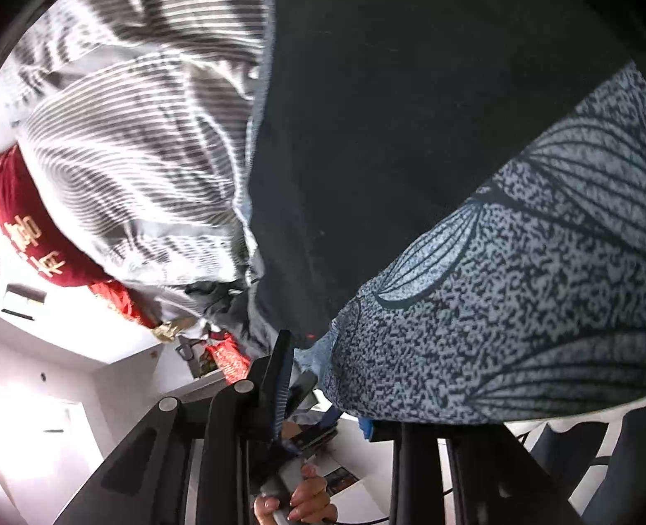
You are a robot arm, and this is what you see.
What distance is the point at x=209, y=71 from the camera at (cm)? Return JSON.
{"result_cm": 24.7}
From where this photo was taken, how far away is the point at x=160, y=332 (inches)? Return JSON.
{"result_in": 43.0}
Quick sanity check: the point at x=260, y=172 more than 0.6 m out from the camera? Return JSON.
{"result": false}
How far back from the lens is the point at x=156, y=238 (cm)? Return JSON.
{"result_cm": 54.5}
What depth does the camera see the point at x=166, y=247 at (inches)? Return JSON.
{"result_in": 22.8}
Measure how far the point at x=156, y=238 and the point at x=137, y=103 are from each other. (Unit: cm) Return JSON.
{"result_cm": 36.7}
